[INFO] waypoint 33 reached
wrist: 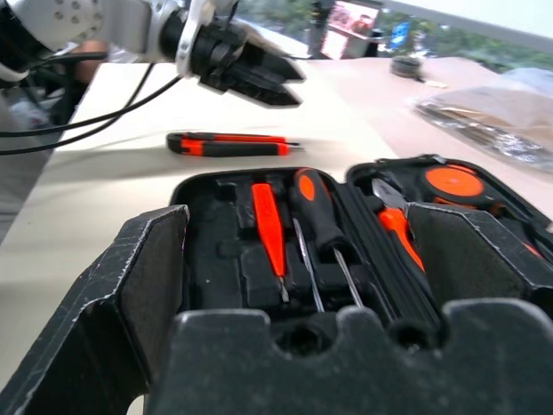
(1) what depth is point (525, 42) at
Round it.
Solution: 78 cm
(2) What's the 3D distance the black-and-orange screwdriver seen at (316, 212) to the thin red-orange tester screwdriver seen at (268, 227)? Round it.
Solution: 4 cm
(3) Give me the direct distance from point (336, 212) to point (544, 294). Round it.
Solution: 22 cm
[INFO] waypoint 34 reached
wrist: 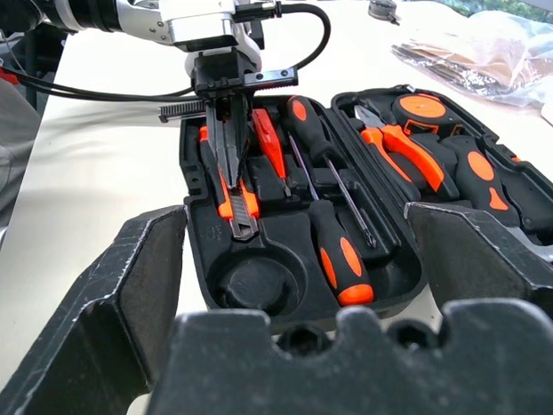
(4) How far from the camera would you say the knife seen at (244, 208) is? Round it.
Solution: 24 cm
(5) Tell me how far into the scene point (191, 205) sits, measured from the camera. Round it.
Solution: 24 cm
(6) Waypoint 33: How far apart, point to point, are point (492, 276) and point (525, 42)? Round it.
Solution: 96 cm
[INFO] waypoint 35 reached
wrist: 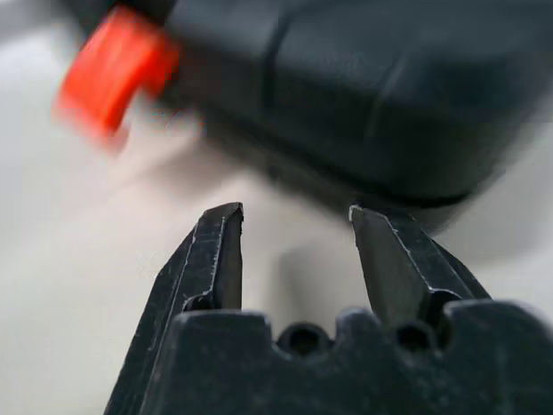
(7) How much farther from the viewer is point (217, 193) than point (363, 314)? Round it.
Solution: 9 cm
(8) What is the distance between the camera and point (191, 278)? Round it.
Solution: 7 cm
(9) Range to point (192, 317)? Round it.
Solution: 6 cm
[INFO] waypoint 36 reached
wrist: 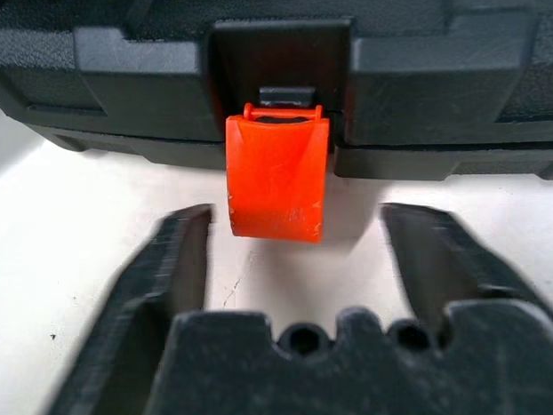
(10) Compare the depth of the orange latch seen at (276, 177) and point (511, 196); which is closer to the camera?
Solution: The orange latch seen at (276, 177)
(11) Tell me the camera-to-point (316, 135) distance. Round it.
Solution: 8 cm
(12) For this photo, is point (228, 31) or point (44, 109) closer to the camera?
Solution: Point (228, 31)
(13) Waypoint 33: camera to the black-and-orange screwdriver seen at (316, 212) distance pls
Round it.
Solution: 26 cm
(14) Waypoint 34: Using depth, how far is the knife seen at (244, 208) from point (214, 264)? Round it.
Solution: 5 cm
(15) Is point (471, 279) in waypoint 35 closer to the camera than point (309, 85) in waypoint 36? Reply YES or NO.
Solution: YES
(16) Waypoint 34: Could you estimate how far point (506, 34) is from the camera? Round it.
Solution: 55 cm
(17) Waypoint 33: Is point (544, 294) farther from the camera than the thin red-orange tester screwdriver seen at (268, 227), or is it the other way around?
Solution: The thin red-orange tester screwdriver seen at (268, 227)
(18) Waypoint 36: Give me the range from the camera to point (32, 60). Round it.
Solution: 9 cm
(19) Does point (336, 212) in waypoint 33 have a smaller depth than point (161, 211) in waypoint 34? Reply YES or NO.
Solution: NO
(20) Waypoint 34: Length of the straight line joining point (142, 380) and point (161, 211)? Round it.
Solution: 4 cm
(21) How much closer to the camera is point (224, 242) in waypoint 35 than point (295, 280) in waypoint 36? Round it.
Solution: 4 cm
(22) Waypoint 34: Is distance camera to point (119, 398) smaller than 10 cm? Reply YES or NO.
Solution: YES
